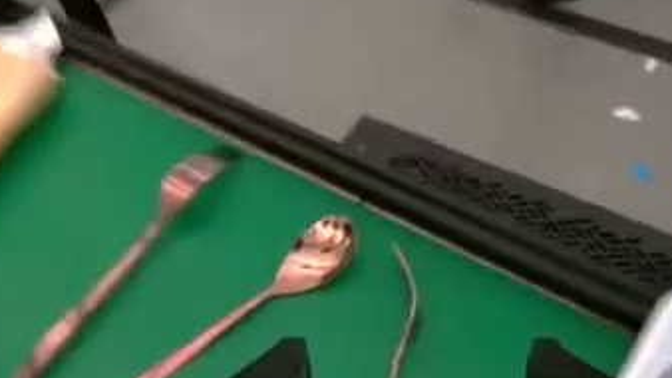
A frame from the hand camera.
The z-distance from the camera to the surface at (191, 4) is 191 centimeters.
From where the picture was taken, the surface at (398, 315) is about 35 centimeters away.
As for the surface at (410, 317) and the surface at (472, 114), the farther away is the surface at (472, 114).
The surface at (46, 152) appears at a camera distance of 46 centimeters.
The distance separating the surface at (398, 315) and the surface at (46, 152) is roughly 28 centimeters.
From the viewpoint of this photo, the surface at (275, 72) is 171 centimeters away.
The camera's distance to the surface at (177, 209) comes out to 41 centimeters.
